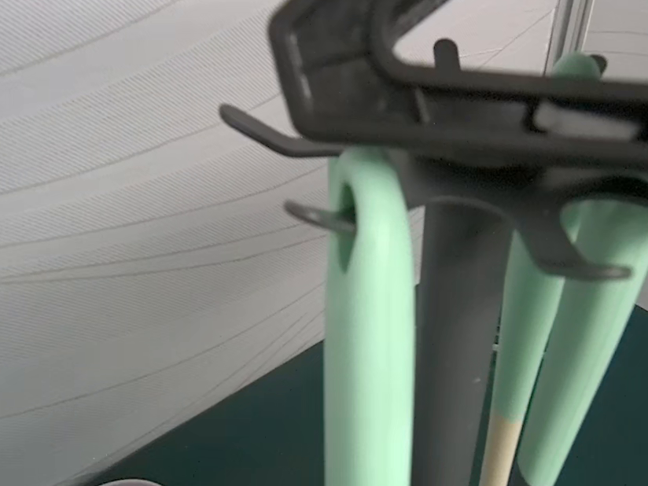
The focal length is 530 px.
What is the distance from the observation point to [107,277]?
446 mm

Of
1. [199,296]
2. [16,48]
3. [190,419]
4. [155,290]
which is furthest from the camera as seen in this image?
[190,419]

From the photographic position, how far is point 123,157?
0.415 meters

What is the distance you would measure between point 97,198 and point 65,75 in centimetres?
8.5

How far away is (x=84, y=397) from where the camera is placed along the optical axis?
478 mm

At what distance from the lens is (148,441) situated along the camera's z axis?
53.8 centimetres

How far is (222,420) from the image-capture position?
21.40 inches

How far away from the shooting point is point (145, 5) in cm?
38.1

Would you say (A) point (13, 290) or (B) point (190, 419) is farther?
(B) point (190, 419)

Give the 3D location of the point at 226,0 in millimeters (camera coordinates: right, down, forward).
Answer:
(-70, -169, 413)

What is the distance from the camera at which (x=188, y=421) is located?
0.548m

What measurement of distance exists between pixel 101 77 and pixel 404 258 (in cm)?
36.5

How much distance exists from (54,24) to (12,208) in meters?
0.118

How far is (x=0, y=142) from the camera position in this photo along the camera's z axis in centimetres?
36.3

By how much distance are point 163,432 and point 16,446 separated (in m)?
0.132

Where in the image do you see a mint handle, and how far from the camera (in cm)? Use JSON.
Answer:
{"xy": [370, 386], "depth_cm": 7.5}

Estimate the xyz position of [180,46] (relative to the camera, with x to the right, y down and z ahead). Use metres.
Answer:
(-0.103, -0.134, 0.406)

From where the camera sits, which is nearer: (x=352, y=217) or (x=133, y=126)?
(x=352, y=217)
